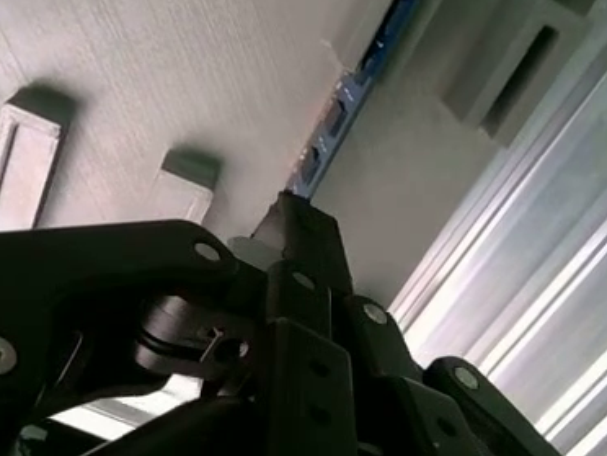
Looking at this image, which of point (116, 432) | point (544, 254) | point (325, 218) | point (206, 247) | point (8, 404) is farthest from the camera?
point (116, 432)

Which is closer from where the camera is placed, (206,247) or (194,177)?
(206,247)

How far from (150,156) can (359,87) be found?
0.223 ft

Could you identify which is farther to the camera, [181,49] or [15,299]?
[181,49]

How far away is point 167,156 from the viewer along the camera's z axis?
19.6 cm

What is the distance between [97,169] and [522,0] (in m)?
0.127

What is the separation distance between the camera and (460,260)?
225 millimetres

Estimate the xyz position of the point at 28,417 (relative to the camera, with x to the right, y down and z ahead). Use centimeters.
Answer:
(-3.2, 2.2, 7.2)

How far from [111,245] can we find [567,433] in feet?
0.739

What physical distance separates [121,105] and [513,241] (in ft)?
0.440

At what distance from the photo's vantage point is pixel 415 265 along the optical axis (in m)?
0.220

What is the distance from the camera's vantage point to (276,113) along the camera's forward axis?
0.194 metres

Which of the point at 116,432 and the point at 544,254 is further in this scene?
the point at 116,432

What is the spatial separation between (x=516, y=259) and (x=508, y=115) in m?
0.069

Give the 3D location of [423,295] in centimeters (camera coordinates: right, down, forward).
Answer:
(4.2, 2.4, 23.0)

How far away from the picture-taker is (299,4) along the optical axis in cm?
18.1

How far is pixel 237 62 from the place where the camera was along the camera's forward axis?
0.613 ft

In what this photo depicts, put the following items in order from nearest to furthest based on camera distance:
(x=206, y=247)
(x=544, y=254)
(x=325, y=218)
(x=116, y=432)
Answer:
(x=206, y=247)
(x=325, y=218)
(x=544, y=254)
(x=116, y=432)

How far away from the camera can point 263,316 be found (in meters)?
0.112

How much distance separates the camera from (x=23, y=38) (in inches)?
7.08

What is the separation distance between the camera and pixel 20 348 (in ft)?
0.245

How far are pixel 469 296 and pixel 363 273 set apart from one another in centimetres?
4.1

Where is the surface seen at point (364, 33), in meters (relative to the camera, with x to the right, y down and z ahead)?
(0.015, -0.047, 0.163)
